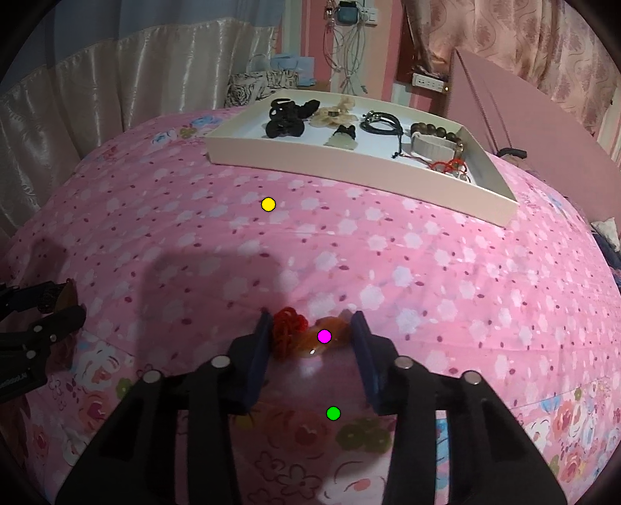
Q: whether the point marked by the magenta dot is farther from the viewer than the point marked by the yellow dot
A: no
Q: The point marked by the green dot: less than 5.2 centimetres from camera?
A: no
